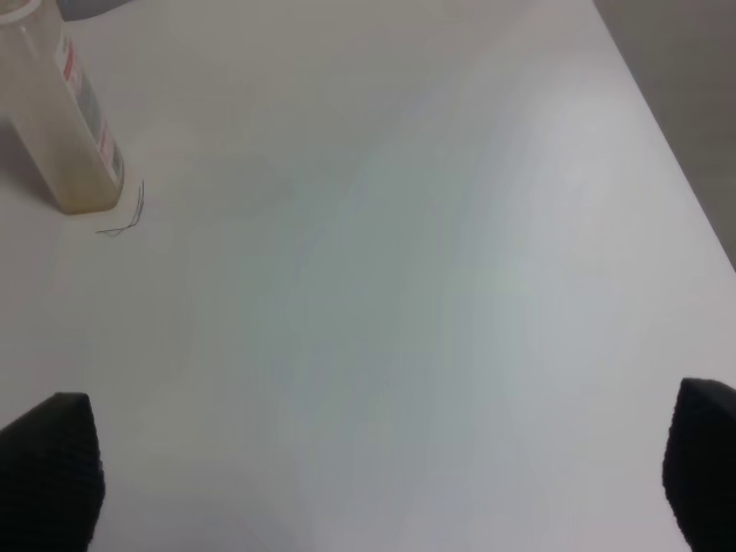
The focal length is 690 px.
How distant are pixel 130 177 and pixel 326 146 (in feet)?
0.46

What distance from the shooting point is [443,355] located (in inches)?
15.47

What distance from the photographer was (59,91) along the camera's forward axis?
0.40 m

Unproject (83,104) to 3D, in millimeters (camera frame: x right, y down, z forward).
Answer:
(-170, -106, 421)

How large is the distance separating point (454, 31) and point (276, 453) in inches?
15.64

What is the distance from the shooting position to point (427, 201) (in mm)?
468

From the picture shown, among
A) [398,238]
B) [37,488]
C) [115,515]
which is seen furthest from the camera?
[398,238]

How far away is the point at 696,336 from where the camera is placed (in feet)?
1.30

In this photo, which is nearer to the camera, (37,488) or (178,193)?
(37,488)

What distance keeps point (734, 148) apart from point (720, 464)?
971 millimetres

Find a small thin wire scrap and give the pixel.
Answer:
(129, 225)

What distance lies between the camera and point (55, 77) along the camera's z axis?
1.289 feet

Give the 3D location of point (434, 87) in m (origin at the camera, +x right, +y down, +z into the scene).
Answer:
(0.054, -0.150, 0.543)

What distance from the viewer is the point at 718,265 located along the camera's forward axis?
428 millimetres

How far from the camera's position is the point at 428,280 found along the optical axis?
1.400 ft

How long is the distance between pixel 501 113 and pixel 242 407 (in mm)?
297

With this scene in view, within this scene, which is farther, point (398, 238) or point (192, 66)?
point (192, 66)

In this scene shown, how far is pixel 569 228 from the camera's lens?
0.45 metres
